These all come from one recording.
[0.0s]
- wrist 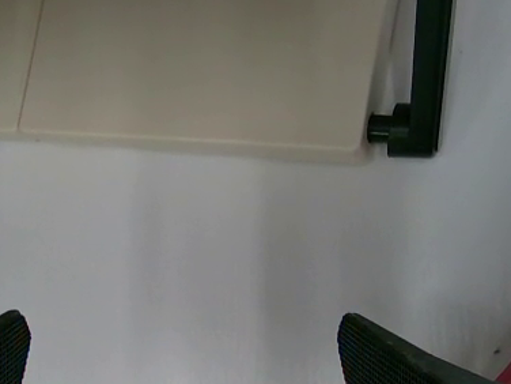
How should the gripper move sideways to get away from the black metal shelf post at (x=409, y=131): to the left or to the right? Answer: Left.
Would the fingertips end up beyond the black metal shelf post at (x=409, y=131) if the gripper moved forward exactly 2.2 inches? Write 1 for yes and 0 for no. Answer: 0
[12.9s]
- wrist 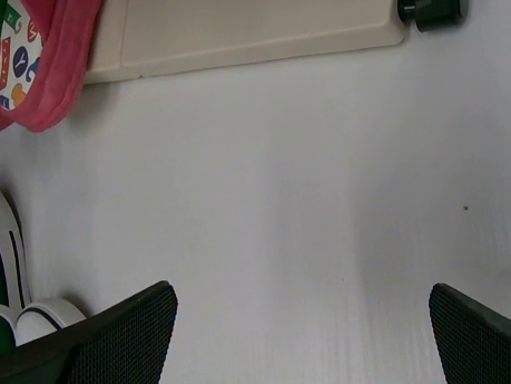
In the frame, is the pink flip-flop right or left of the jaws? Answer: Left.
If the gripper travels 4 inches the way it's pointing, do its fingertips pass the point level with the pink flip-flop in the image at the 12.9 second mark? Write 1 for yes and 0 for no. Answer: 0
